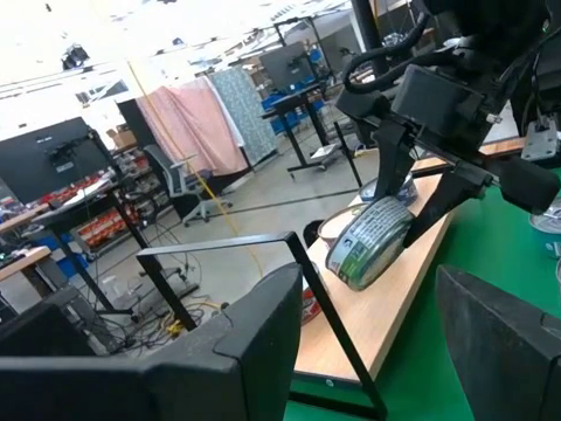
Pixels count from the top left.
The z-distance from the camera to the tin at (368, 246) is 286 mm.
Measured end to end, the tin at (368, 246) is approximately 77 mm.
